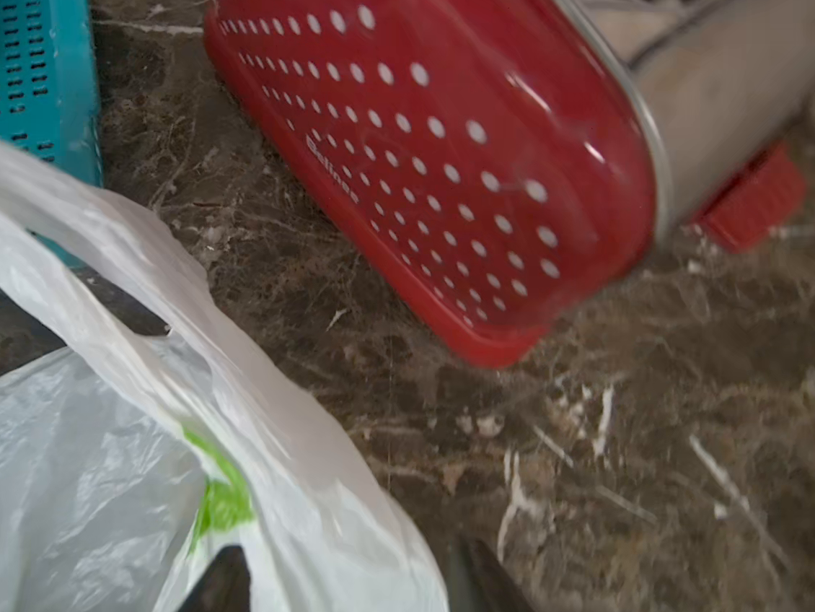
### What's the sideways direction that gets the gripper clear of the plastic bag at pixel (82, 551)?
right

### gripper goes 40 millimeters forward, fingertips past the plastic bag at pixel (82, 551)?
No

